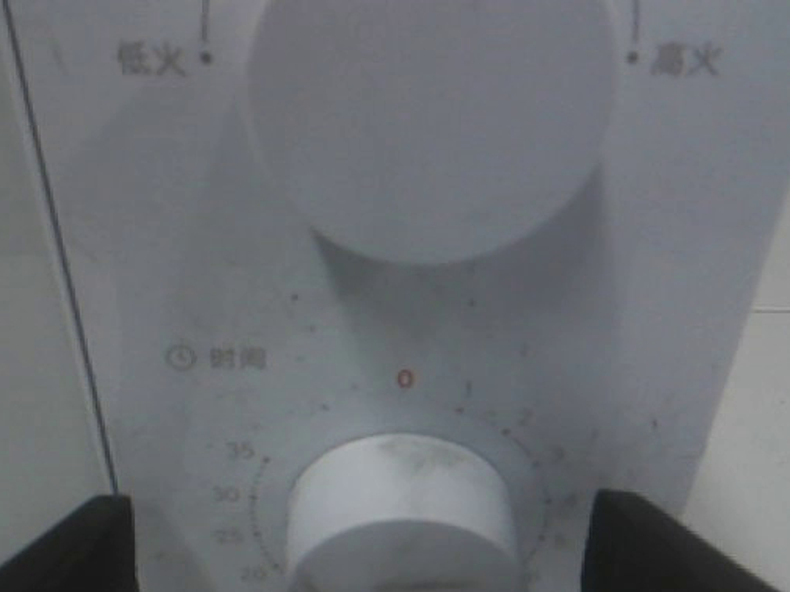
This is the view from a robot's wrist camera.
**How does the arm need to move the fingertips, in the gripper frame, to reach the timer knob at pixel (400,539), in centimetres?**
0.5 centimetres to the right, 0.7 centimetres up, 0.8 centimetres back

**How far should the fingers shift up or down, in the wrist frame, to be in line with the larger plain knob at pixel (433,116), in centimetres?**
6.6 centimetres up

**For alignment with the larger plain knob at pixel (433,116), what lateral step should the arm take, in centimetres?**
0.6 centimetres to the right

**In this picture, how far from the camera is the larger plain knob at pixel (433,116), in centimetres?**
Approx. 7.7 centimetres

